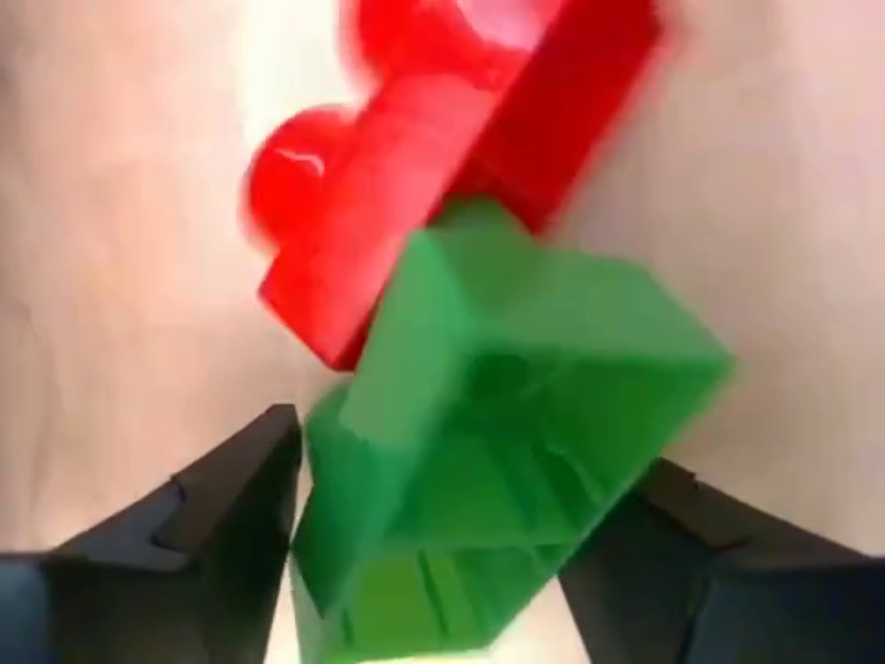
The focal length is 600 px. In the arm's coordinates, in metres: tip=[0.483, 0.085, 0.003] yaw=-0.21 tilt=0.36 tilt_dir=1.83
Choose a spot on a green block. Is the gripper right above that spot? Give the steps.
Green block: pixel (502, 443)
Where the gripper would land: (414, 442)
Offset right in the picture ≈ 0.014 m
Offset up in the picture ≈ 0.008 m
Picture right, in the arm's axes = (cos(yaw), sin(yaw)) = (cos(-0.21), sin(-0.21)) = (0.978, -0.208)
Picture up, in the arm's axes = (-sin(yaw), cos(yaw)) = (0.208, 0.978)
Move = offset right × picture right + offset up × picture up = 0.014 × (0.978, -0.208) + 0.008 × (0.208, 0.978) = (0.015, 0.005) m
New position = tip + move = (0.483, 0.085) + (0.015, 0.005) = (0.498, 0.090) m
Distance to move = √(0.015² + 0.005²) = 0.016 m
Lined up (within 0.02 m)? 0.016 < 0.02, so yes
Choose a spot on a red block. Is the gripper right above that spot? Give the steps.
Red block: pixel (447, 148)
Where the gripper would land: (414, 442)
Offset right in the picture ≈ 0.007 m
Offset up in the picture ≈ 0.044 m
Picture right, in the arm's axes = (cos(yaw), sin(yaw)) = (cos(-0.21), sin(-0.21)) = (0.978, -0.208)
Picture up, in the arm's axes = (-sin(yaw), cos(yaw)) = (0.208, 0.978)
Move = offset right × picture right + offset up × picture up = 0.007 × (0.978, -0.208) + 0.044 × (0.208, 0.978) = (0.016, 0.042) m
New position = tip + move = (0.483, 0.085) + (0.016, 0.042) = (0.499, 0.127) m
Distance to move = √(0.016² + 0.042²) = 0.045 m
Lined up (within 0.02 m)? 0.045 ≥ 0.02, so no
